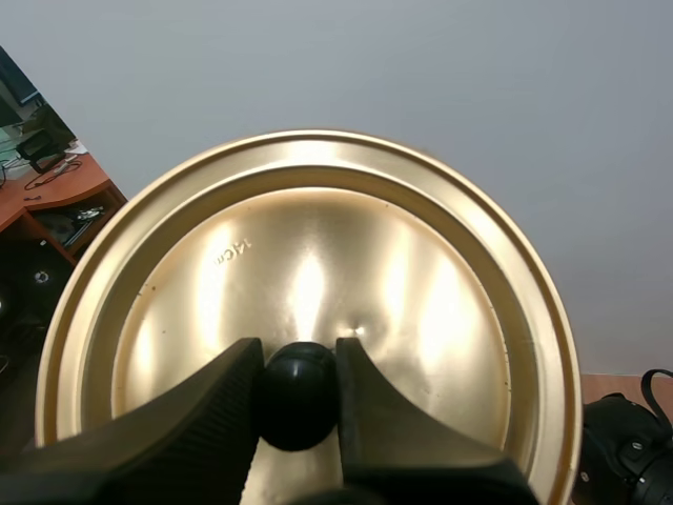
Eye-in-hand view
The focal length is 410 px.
From where this photo was taken, how far away is point x=312, y=321? Measure in centimeters. No need to be exact. Say it as you would aloud.
Fourteen centimetres.
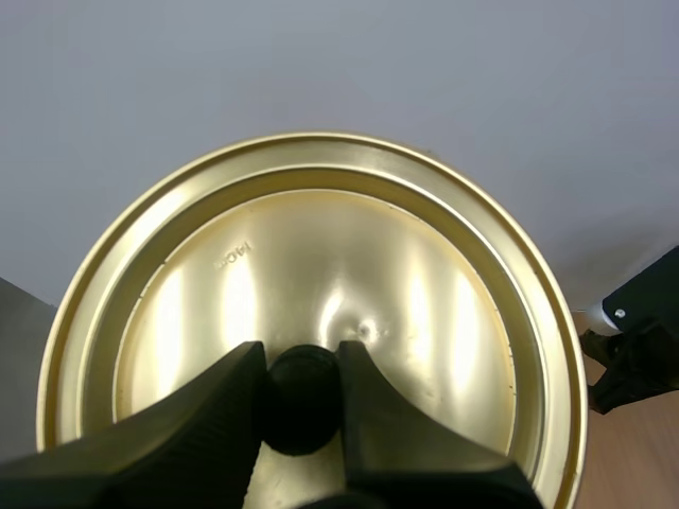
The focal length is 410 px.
From where this photo was taken, how far away is the lid @ x=319, y=244? Measure in centimeters. No need to be exact. Say it as you would aloud.
Fifteen centimetres.
